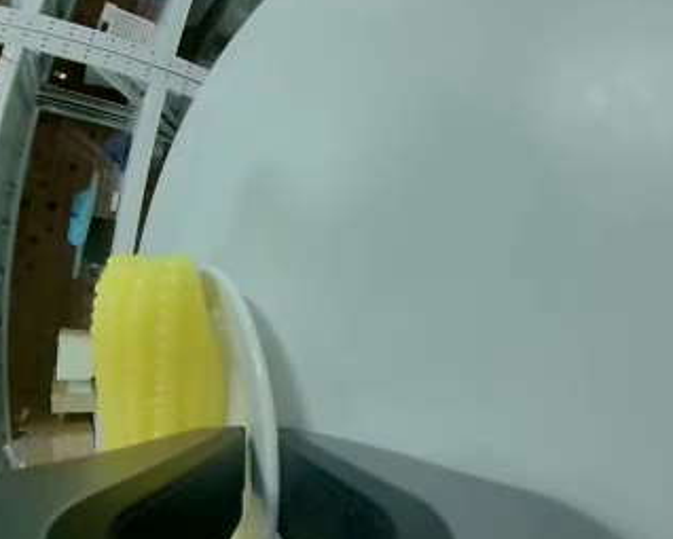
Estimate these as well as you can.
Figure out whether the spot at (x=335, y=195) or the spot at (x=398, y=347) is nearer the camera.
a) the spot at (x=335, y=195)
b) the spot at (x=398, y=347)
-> b
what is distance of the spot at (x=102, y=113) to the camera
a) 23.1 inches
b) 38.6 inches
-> b
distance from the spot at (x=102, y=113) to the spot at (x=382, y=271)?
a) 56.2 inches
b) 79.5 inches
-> a
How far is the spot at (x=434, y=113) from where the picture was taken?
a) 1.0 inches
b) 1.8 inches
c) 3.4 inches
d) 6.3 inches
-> c
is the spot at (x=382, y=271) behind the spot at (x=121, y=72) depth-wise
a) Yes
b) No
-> b
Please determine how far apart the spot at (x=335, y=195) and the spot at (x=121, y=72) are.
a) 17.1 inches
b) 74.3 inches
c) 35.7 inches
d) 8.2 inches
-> c
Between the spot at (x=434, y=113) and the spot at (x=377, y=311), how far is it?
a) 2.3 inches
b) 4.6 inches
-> a
